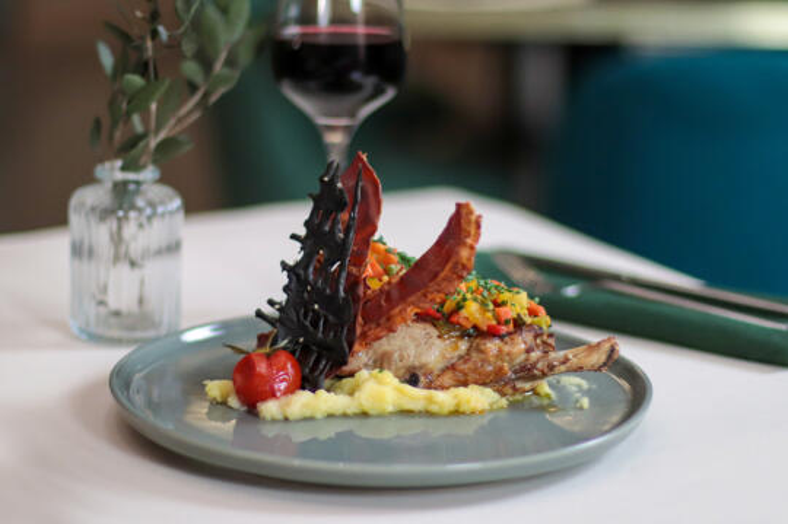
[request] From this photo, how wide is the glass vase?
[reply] about 67 mm
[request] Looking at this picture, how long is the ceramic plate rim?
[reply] about 227 mm
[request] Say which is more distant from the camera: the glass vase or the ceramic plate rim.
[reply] the glass vase
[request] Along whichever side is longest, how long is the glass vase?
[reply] about 110 mm
